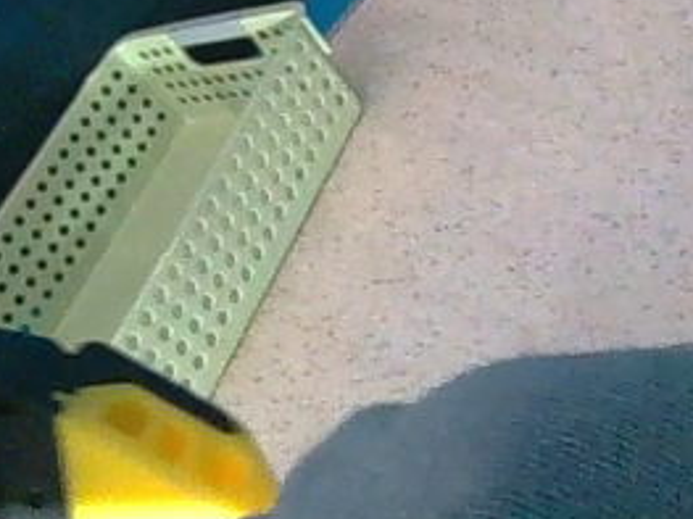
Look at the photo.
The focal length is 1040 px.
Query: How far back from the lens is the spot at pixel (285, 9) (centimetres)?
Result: about 63.8 cm
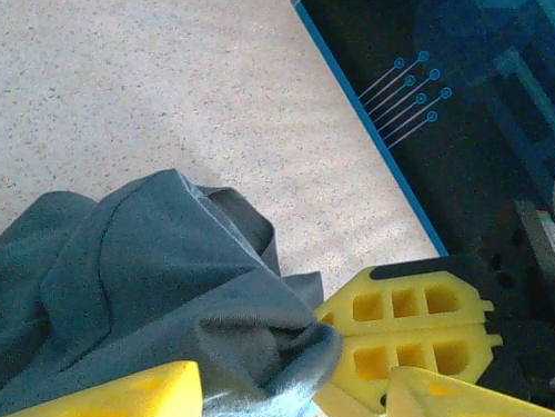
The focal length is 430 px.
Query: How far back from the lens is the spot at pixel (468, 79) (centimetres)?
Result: about 67.9 cm
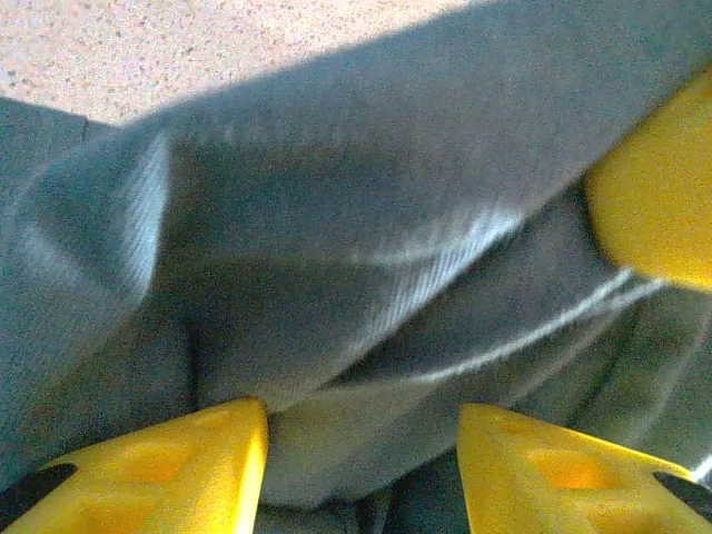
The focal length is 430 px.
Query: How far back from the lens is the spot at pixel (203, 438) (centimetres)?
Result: about 7.2 cm
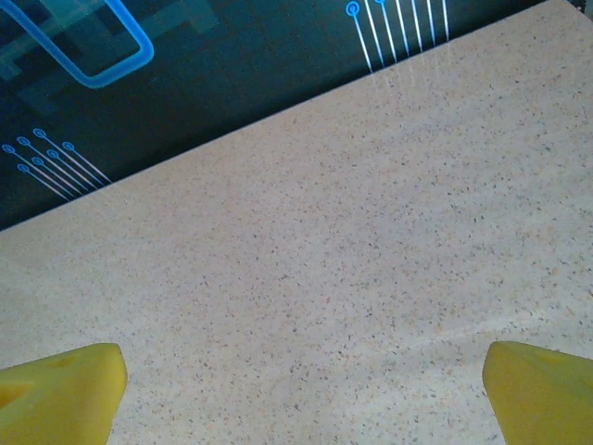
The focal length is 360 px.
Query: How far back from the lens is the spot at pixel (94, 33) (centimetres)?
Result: about 46.7 cm
